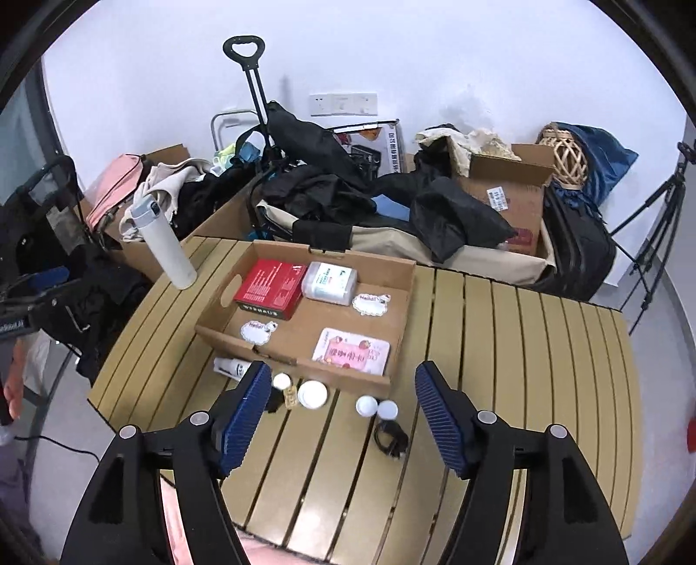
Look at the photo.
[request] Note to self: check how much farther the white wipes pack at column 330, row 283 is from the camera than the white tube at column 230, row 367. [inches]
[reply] Approximately 2.3 in
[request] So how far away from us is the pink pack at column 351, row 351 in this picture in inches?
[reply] Approximately 15.0 in
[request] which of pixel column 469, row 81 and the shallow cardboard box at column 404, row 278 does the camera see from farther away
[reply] Pixel column 469, row 81
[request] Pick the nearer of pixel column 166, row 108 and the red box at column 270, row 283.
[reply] The red box at column 270, row 283
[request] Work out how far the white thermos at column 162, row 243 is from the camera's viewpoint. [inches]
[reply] Approximately 17.0 in
